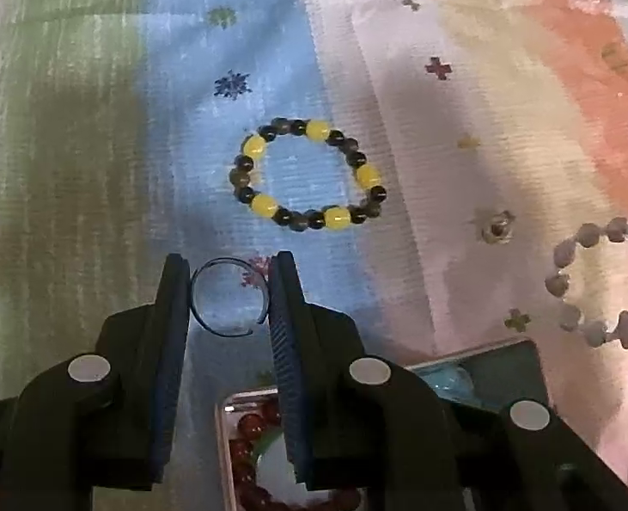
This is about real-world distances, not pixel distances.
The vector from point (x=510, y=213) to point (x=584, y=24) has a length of 21.8 cm.
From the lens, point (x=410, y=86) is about 32.8 cm away.
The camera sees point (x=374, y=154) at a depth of 30.9 cm.
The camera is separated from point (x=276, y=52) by 31.9 cm.
